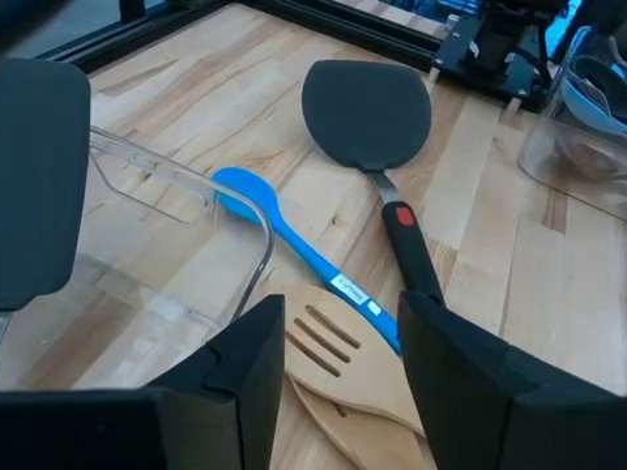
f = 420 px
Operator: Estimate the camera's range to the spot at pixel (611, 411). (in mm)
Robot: Approximately 42 mm
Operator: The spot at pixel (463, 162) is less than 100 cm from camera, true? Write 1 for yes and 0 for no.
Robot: 1
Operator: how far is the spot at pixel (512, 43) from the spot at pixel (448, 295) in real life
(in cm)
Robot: Approximately 36.2 cm
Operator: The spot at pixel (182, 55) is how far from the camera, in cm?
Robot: Approximately 48.8 cm
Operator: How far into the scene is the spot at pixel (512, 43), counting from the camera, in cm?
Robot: Approximately 51.0 cm
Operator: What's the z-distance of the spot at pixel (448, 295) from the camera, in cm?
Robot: Approximately 32.0 cm
